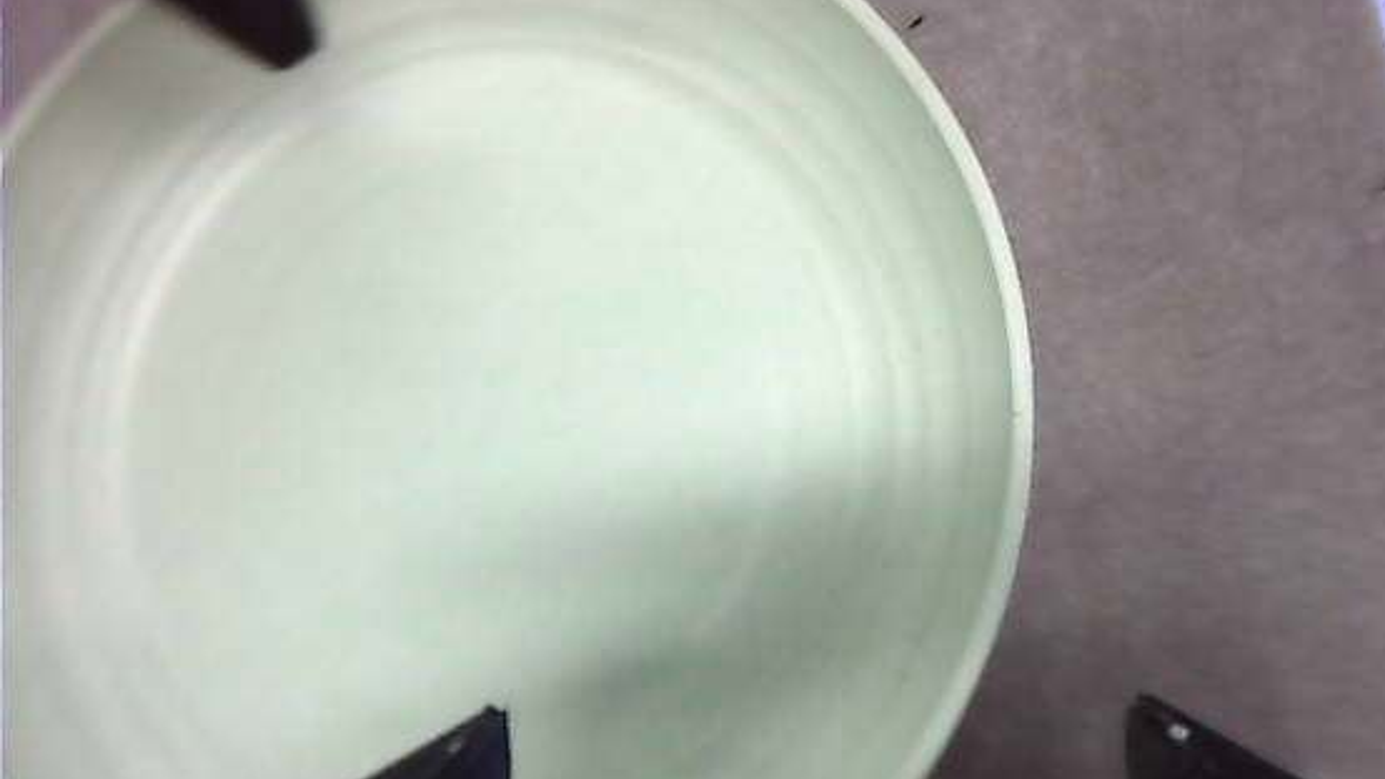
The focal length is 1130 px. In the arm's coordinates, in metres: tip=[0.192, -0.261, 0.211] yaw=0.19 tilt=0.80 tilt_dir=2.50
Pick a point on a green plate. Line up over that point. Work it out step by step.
Green plate: pixel (542, 356)
Spot straight below the gripper: (1260, 739)
Error right in the image ~ -0.088 m
Error up in the image ~ 0.074 m
Image right, in the arm's axes = (cos(yaw), sin(yaw)) = (cos(0.19), sin(0.19)) = (0.982, 0.189)
Image up, in the arm's axes = (-sin(yaw), cos(yaw)) = (-0.189, 0.982)
Move = error right * image right + error up * image up = -0.088 * (0.982, 0.189) + 0.074 * (-0.189, 0.982) = (-0.100, 0.056) m
Target = tip + move = (0.192, -0.261) + (-0.100, 0.056) = (0.092, -0.205) m
Length of the move = sqrt((-0.100)**2 + 0.056**2) = 0.115 m
Already lined up (within 0.02 m)? 0.115 >= 0.02, so no
